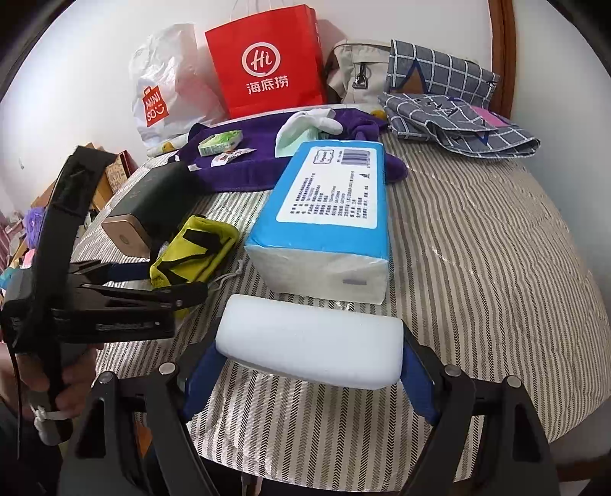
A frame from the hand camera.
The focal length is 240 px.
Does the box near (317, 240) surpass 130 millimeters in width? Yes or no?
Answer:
No.
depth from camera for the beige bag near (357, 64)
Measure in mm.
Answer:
360 millimeters.
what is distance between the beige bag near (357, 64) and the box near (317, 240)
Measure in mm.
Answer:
465 millimeters.
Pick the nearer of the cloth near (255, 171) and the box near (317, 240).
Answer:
The box.
